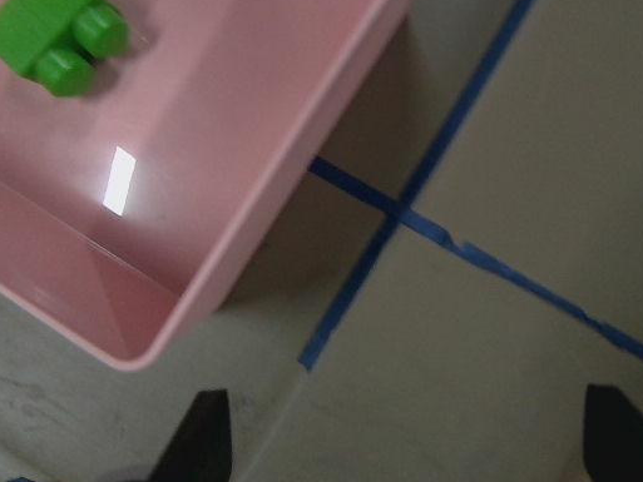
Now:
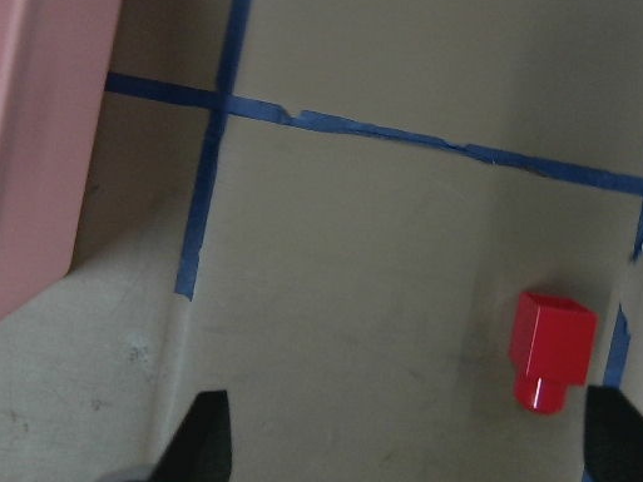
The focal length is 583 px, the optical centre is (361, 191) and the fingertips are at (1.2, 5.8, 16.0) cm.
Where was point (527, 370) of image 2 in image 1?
out of view
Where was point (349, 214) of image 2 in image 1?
[475, 347]
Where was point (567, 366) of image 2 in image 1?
out of view
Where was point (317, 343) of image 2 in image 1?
[405, 455]
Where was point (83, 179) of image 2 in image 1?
[262, 235]
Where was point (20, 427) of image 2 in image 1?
[118, 430]
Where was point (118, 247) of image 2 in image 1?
[265, 303]
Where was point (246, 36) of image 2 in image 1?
[438, 163]
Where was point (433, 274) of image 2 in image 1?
[533, 432]
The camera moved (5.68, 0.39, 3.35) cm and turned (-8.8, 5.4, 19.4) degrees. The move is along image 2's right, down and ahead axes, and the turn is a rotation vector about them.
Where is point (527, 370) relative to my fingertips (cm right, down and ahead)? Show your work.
Same point in image 1: out of view, so can't triangulate
Estimated depth: about 28.3 cm
Right of the camera = (x - centre x) * depth / focal length = (527 - 361) * 28.3 / 583 = 8.1 cm
Down from the camera = (y - centre y) * depth / focal length = (370 - 191) * 28.3 / 583 = 8.7 cm
Offset = (right, down, depth) - fingertips = (8.1, 8.7, 28.3) - (1.2, 5.8, 16.0) = (6.9, 2.9, 12.3) cm
Is that point where the fingertips would close? no
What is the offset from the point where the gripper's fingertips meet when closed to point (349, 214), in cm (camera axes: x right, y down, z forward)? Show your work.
Same point in image 1: (475, 347)
Lens distortion: small
With the camera's turn undone = (475, 347) rotated by (8.8, -5.4, -19.4) degrees = (446, 219)
Parallax in x = 446 - 349 = 97 px
Pixels from centre = 446 - 361 = 85 px
Depth = (focal length * move right - pixels from centre * move ahead) / parallax = (583 * 5.68 - 85 * 3.35) / 97 = (3311.44 - 284.75) / 97 = 3026.69 / 97 = 31.2 cm
Right of the camera = (x - centre x) * depth / focal length = (349 - 361) * 31.2 / 583 = -0.6 cm
Down from the camera = (y - centre y) * depth / focal length = (214 - 191) * 31.2 / 583 = 1.2 cm
Offset = (right, down, depth) - fingertips = (-0.6, 1.2, 31.2) - (1.2, 5.8, 16.0) = (-1.8, -4.6, 15.2) cm
Is that point where the fingertips would close? no
